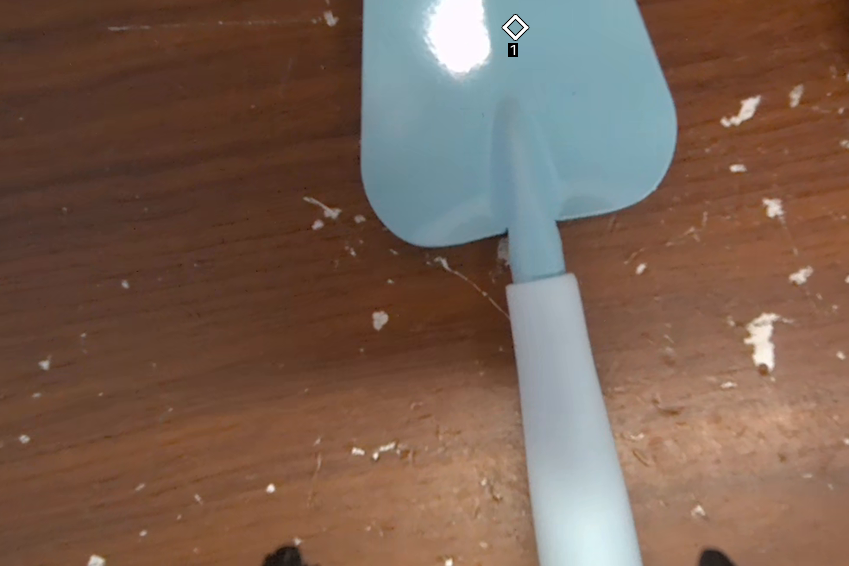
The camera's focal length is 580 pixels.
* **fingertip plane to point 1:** 0.07 meters
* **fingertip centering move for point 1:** 0.01 meters to the right; 0.06 meters up
